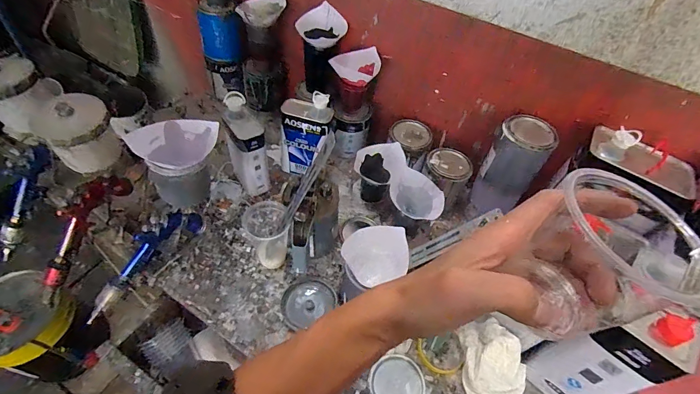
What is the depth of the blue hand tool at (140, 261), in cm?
70.5
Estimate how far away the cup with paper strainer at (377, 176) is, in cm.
84.6
